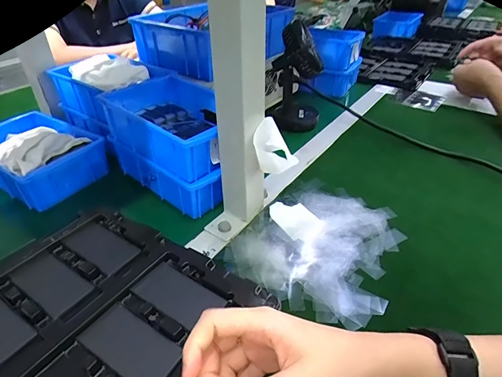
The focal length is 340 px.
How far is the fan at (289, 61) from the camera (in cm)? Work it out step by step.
Edges: (298, 19), (288, 131)
Actual size ≈ 20.8 cm
Apparent size = √((298 − 288)² + (131 − 19)²) = 112 px
Depth = focal length × actual size / apparent size = 340 × 20.8 / 112 = 63.1 cm
